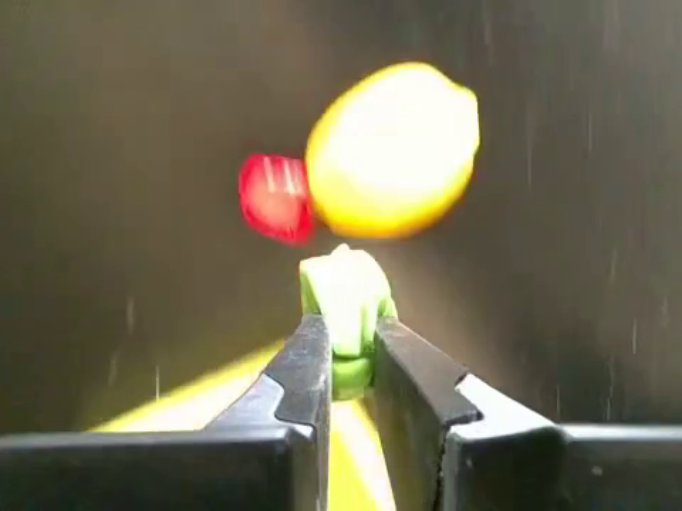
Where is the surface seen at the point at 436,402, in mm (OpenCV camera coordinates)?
(13, 21, 66)

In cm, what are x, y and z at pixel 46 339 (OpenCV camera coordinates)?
(-15.8, 4.5, 23.6)

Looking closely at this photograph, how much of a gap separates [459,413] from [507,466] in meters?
0.017

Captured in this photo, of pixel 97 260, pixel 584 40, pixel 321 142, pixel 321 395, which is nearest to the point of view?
pixel 321 395

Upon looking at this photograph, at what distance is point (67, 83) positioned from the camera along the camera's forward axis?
207 mm

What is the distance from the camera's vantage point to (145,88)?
0.208m

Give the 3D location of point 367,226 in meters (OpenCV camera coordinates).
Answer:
(0.010, -0.012, 0.186)

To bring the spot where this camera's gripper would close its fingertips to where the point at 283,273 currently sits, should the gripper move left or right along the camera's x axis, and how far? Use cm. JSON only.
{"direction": "left", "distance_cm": 3.3}

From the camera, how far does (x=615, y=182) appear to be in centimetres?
22.1

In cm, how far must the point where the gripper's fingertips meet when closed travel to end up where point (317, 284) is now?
1.6

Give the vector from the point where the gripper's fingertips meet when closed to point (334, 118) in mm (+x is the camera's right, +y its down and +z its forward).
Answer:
(-7, -74, 74)

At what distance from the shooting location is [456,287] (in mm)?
232

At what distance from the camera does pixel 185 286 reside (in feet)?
0.756

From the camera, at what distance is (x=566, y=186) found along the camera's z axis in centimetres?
22.1

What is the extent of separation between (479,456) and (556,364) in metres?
0.215

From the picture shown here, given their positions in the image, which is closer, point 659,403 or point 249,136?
point 249,136

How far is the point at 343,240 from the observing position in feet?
0.741

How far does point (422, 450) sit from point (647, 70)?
0.713 feet

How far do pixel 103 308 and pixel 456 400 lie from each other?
0.218m

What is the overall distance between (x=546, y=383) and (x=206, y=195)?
0.198 m

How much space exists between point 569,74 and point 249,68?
14.3 cm

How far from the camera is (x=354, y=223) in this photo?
18.8 cm

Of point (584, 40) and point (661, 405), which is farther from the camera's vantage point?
point (661, 405)

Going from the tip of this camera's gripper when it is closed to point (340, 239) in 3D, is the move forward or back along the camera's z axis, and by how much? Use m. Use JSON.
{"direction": "forward", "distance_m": 0.116}

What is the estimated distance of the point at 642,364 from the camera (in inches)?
9.53

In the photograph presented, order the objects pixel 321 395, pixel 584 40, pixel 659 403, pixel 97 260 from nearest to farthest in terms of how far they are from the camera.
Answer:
pixel 321 395, pixel 584 40, pixel 97 260, pixel 659 403

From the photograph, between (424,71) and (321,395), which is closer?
(321,395)
